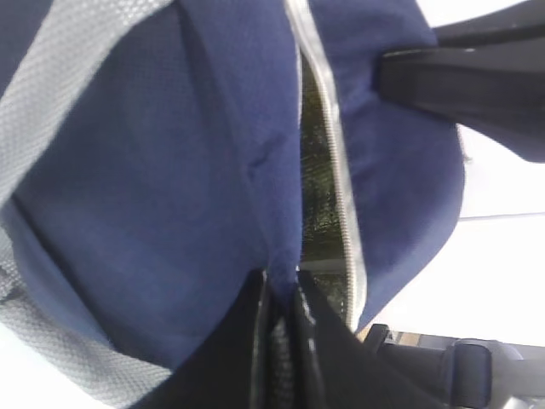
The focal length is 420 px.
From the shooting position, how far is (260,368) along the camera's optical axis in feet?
0.245

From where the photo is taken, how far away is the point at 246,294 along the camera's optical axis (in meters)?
0.100

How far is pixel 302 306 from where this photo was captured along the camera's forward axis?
0.308 feet

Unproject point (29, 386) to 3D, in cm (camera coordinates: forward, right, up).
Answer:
(24.4, -14.1, -11.3)

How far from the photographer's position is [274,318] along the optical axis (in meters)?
0.097

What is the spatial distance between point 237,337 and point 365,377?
2.6cm

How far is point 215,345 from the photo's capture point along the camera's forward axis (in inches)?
3.12

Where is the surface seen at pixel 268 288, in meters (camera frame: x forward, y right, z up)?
(0.103, -0.001, -0.024)

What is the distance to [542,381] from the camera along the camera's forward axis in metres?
0.528

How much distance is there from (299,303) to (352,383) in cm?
3.0

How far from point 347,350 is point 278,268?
0.030 m

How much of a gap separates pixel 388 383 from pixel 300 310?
29 millimetres

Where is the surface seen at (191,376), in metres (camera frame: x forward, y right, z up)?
(0.069, -0.013, -0.030)

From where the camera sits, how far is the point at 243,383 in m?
0.067

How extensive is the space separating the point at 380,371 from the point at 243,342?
1.00 inches

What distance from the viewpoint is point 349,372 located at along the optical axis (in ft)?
0.230

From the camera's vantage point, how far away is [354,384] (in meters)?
0.066
